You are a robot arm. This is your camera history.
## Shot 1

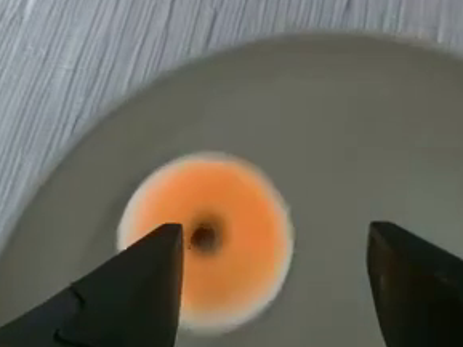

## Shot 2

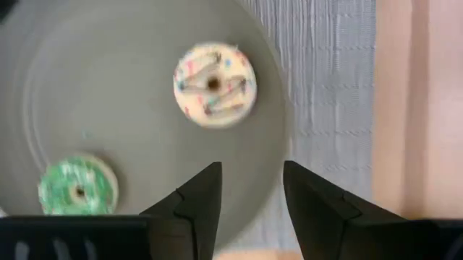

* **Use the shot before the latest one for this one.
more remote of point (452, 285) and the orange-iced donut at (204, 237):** the orange-iced donut at (204, 237)
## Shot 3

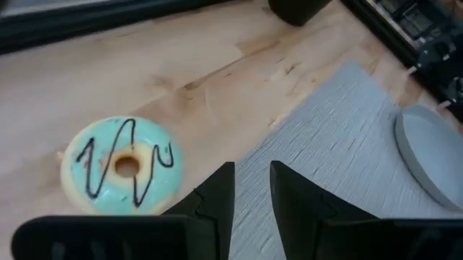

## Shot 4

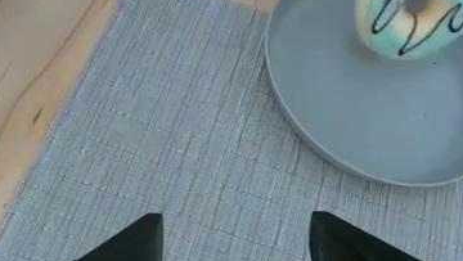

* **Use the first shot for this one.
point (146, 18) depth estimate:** 19.0 centimetres
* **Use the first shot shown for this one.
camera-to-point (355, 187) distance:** 16.5 centimetres
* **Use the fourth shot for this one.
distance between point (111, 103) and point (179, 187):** 7.8 centimetres
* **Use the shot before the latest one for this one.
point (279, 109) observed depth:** 30.3 centimetres
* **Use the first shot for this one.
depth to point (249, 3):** 19.4 centimetres
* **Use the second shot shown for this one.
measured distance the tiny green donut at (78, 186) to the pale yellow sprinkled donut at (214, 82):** 11.0 centimetres
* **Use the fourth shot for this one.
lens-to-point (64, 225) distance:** 24.9 centimetres
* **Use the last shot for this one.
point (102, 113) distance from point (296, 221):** 15.3 centimetres
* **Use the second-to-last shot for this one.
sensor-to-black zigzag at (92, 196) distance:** 14.9 centimetres
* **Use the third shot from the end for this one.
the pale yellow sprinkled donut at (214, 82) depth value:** 13.6 centimetres
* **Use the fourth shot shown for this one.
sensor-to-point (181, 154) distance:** 28.5 centimetres
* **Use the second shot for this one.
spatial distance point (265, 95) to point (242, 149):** 3.7 centimetres
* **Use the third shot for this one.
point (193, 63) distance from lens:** 27.6 centimetres
